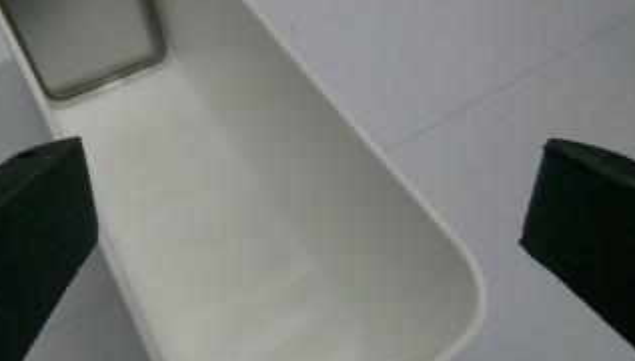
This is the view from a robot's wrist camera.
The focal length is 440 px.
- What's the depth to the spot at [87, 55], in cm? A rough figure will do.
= 25
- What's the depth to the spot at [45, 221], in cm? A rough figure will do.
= 7
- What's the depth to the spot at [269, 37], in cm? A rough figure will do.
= 18
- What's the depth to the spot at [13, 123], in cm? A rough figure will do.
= 23
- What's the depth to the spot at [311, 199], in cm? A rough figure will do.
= 21
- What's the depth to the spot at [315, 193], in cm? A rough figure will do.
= 20
